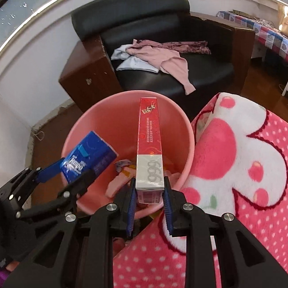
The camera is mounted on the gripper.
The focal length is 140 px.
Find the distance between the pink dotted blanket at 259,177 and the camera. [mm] ~146 mm
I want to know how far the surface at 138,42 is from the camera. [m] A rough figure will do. ~0.64 m
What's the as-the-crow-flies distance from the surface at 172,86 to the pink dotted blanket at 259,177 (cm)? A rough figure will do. ~45 cm
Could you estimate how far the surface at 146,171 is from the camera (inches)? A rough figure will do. ~4 in
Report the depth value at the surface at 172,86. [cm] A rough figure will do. ~49 cm
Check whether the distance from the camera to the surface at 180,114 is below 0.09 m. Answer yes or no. No
